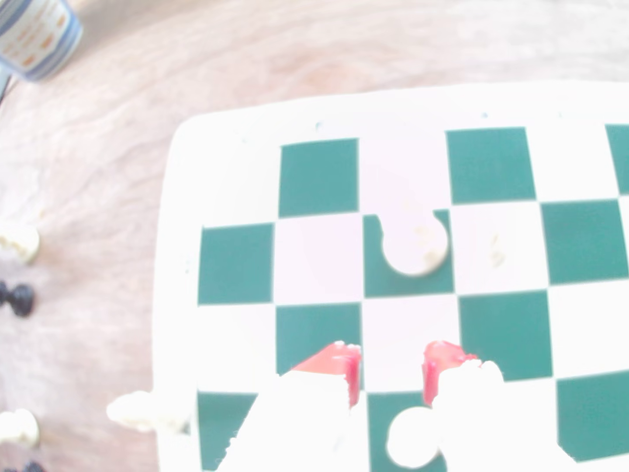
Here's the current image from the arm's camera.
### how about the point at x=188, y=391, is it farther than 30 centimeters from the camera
no

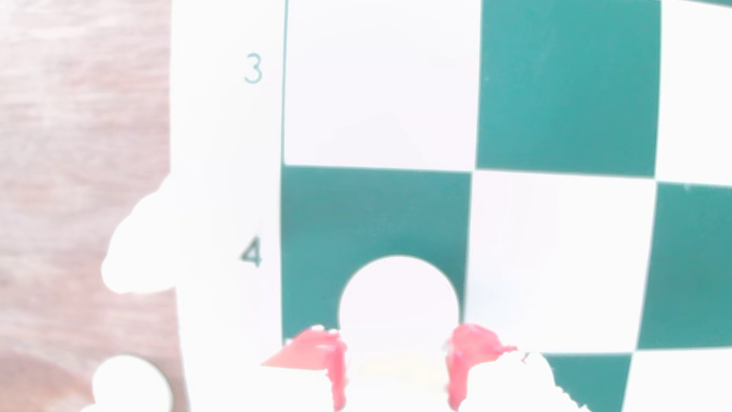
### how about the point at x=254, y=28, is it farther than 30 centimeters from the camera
no

